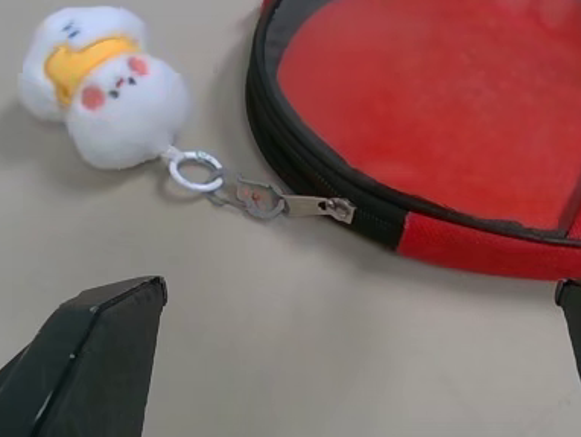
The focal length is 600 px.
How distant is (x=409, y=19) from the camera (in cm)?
25.7

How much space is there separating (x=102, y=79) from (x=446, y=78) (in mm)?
130

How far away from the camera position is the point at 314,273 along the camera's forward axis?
8.14 inches

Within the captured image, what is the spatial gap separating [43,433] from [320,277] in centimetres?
15.1

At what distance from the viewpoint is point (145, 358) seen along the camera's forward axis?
92 mm

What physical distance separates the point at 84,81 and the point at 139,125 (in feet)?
0.073

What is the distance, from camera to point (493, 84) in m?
0.238

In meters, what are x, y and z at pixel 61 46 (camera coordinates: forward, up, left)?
(0.206, 0.058, 0.077)

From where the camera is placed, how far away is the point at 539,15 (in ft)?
0.853

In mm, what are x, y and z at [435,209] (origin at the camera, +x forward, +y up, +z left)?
(194, 3, -47)

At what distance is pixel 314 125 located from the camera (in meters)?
0.219

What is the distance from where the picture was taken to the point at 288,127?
211 mm

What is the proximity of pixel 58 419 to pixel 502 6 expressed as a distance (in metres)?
0.259

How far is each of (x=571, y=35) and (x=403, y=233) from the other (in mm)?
131

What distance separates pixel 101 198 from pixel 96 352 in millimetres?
159

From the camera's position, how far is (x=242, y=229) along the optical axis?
0.216 metres

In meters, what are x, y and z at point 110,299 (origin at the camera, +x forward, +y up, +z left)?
(0.081, -0.011, 0.024)

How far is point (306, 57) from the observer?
240mm
